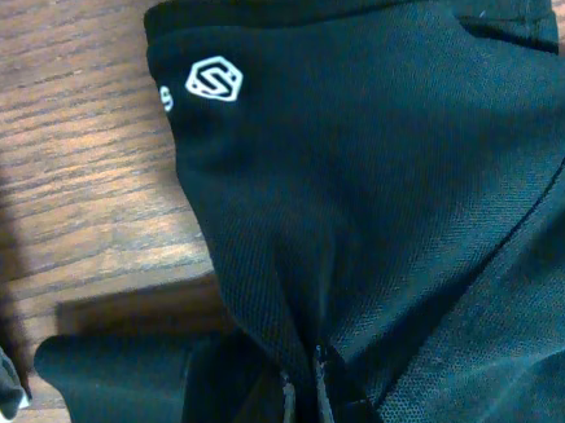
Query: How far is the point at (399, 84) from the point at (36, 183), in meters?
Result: From the point at (399, 84) to the point at (36, 183) it is 0.146 m.
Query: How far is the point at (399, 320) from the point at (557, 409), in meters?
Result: From the point at (399, 320) to the point at (557, 409) it is 0.096 m.
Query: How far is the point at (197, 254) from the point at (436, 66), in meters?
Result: From the point at (197, 254) to the point at (436, 66) it is 0.119 m.
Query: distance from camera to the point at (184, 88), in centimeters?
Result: In camera coordinates, the point at (184, 88) has a depth of 15.8 cm.
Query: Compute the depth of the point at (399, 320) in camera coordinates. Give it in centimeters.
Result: Relative to the camera, the point at (399, 320) sits at a depth of 15.4 cm.
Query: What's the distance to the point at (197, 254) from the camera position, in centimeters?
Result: The point at (197, 254) appears at a camera distance of 17.5 cm.
